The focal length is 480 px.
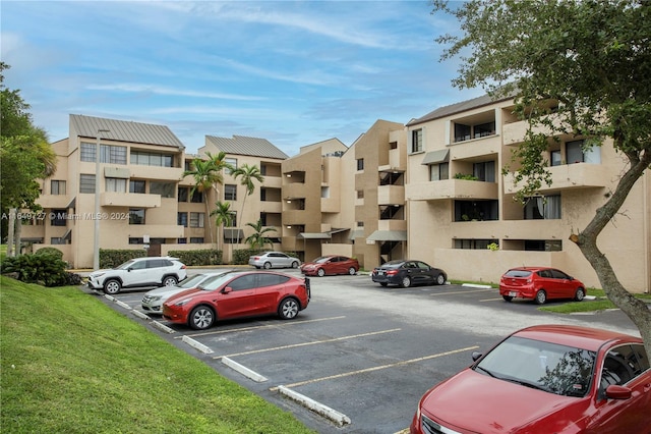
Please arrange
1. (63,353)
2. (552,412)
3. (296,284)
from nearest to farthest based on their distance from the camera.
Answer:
(552,412) → (63,353) → (296,284)

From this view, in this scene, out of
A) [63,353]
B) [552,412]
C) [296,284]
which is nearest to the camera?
[552,412]

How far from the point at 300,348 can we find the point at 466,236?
2130 cm

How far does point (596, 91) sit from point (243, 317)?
10869mm

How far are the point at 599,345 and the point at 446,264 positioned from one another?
80.8ft

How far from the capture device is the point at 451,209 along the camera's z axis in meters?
31.6

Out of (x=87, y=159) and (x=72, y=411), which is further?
(x=87, y=159)

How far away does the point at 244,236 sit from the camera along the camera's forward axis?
153 ft

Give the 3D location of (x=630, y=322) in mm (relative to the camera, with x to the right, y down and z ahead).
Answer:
(9680, 3345, 15305)

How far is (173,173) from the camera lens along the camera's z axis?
1629 inches

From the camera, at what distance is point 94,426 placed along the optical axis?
4891mm

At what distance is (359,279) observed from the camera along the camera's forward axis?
30.9 meters

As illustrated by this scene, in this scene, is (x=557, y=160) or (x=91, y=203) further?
(x=91, y=203)

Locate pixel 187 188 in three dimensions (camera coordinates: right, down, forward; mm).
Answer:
(-13144, -2668, 45938)

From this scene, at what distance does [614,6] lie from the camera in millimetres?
8812

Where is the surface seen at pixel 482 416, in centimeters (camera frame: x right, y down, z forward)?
(165, 209, 506)

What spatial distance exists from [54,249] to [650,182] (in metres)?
37.4

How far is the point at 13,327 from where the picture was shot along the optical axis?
27.0 feet

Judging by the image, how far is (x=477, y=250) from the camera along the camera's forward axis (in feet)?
93.7

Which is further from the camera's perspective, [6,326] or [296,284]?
[296,284]

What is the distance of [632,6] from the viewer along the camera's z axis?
8.70 meters

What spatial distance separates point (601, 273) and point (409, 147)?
89.4ft

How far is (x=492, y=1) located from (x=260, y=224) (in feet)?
121
